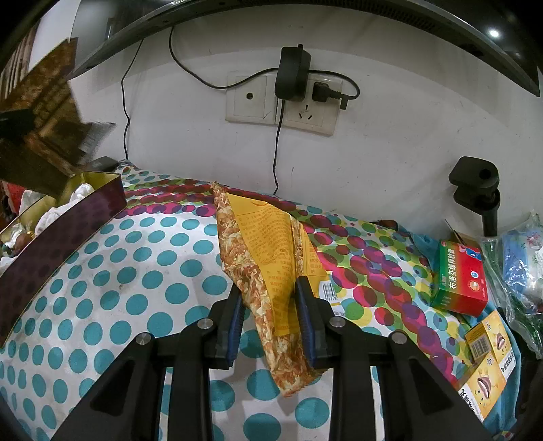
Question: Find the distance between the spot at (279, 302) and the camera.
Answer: 91 millimetres

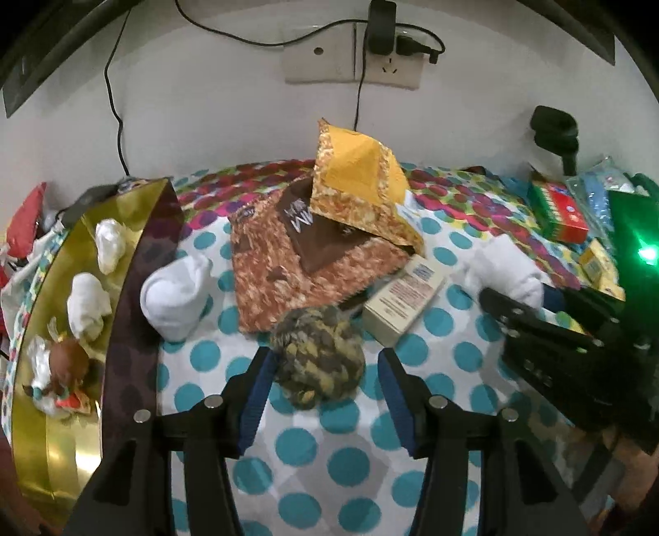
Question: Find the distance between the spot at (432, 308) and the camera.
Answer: 180 millimetres

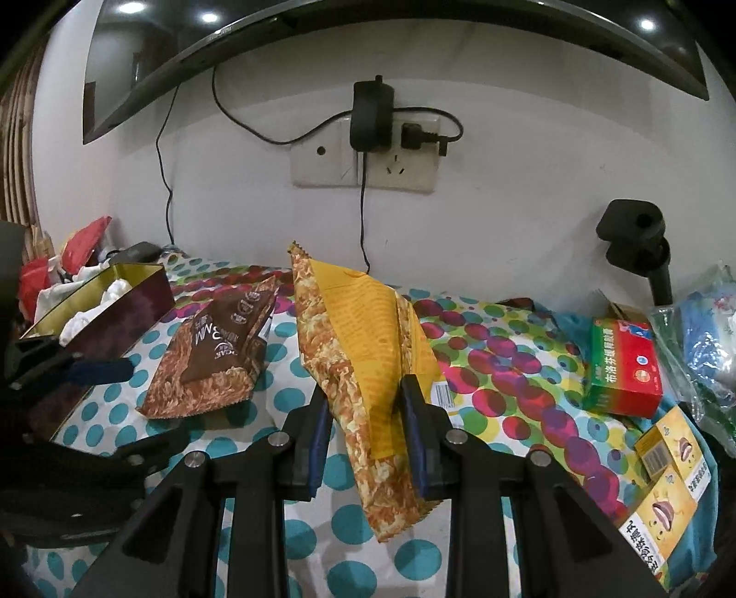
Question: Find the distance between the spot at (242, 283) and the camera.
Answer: 351 millimetres

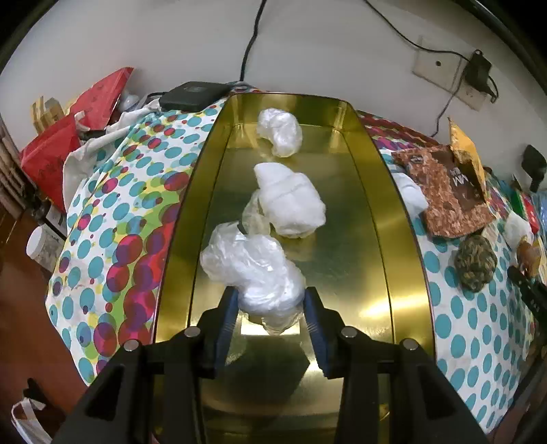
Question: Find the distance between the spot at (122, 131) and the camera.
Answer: 264 millimetres

